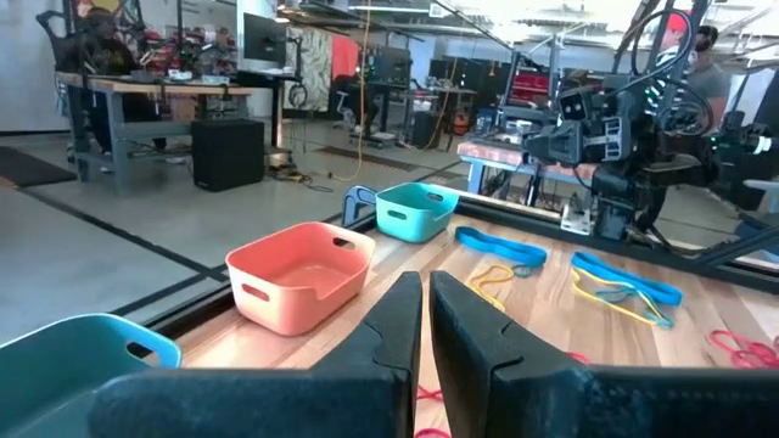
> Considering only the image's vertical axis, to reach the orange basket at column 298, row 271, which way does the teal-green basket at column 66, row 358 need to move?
up
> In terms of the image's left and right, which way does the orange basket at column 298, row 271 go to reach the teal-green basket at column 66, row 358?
left
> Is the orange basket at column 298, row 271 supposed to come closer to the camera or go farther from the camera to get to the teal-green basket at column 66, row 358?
closer
